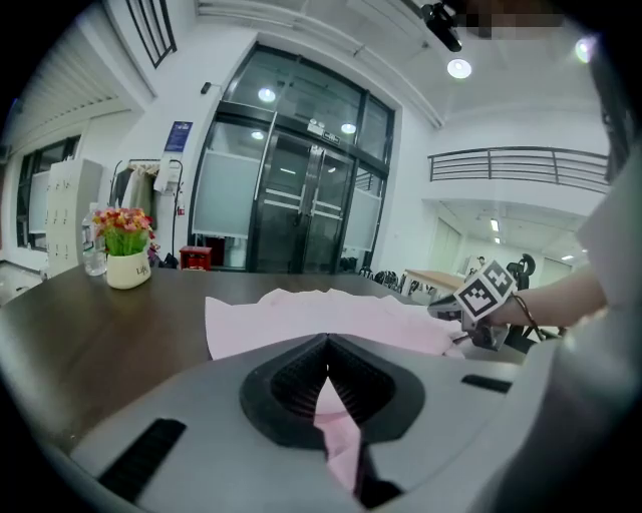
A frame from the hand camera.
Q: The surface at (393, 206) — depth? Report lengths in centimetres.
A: 297.3 cm
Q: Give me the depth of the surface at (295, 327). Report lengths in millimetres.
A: 269 mm
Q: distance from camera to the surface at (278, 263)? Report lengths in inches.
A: 98.6 in
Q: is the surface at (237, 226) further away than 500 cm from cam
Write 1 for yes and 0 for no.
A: 0
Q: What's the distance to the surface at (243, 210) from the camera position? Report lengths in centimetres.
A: 209.8 cm
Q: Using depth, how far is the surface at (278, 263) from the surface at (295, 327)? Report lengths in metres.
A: 2.347 m
